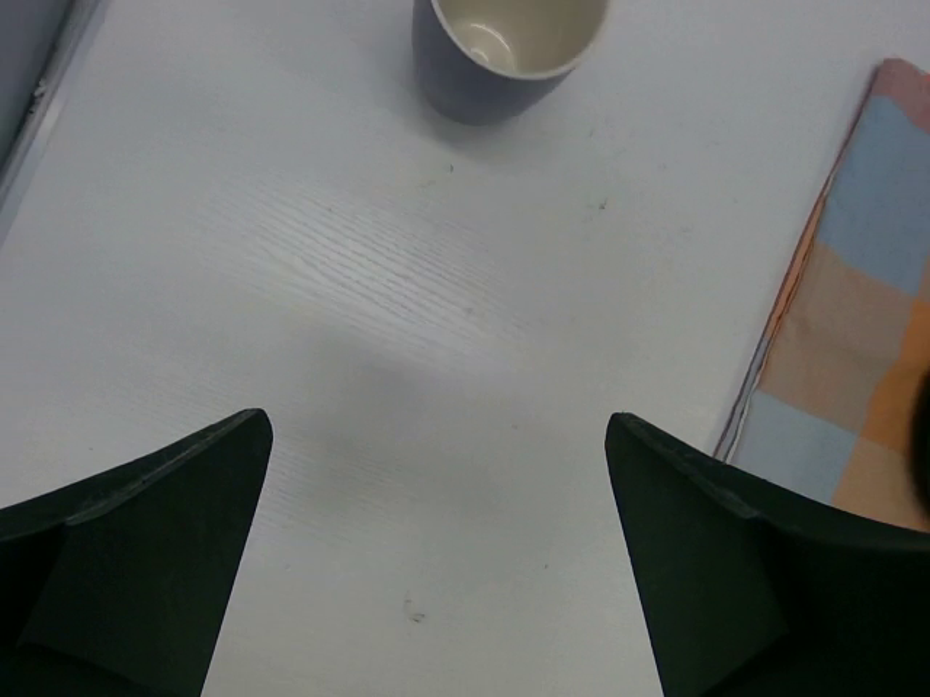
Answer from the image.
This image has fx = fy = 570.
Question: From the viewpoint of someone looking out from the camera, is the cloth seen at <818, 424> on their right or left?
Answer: right

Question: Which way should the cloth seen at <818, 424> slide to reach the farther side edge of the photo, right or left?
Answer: left

